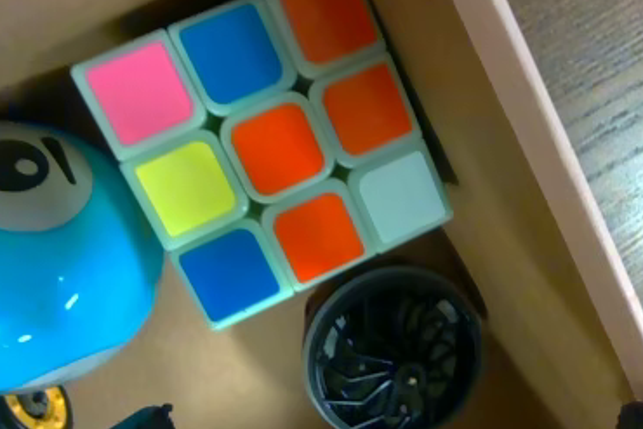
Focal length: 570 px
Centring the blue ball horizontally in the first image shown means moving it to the right.
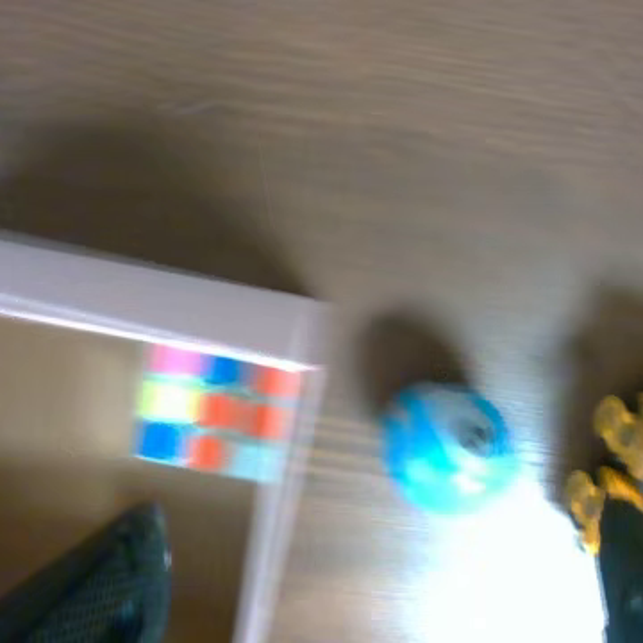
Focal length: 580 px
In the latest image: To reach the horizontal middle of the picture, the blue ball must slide left.
